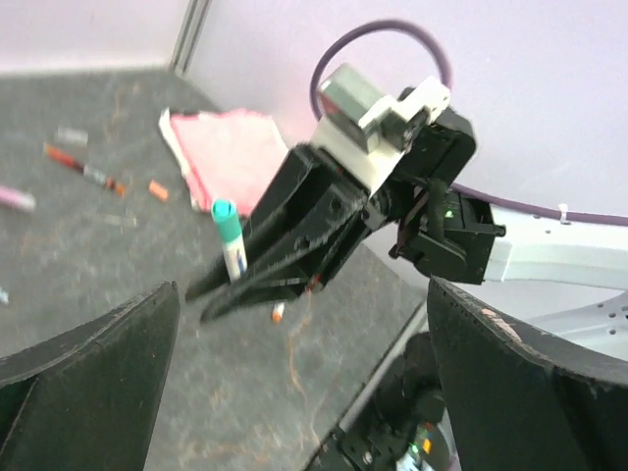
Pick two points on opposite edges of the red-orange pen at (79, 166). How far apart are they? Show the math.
Real size ~ 12.0 cm
Edges: (45, 148), (124, 191)
Apparent size = sqrt((124 - 45)**2 + (191 - 148)**2) = 90 px
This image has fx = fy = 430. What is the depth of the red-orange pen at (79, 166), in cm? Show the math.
Depth = focal length * real size / apparent size = 430 * 12.0 / 90 = 57.3 cm
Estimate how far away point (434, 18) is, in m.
0.649
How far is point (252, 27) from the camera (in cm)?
82.2
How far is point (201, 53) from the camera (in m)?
0.907
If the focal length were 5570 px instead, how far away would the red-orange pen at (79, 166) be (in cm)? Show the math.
Depth = focal length * real size / apparent size = 5570 * 12.0 / 90 = 742.7 cm
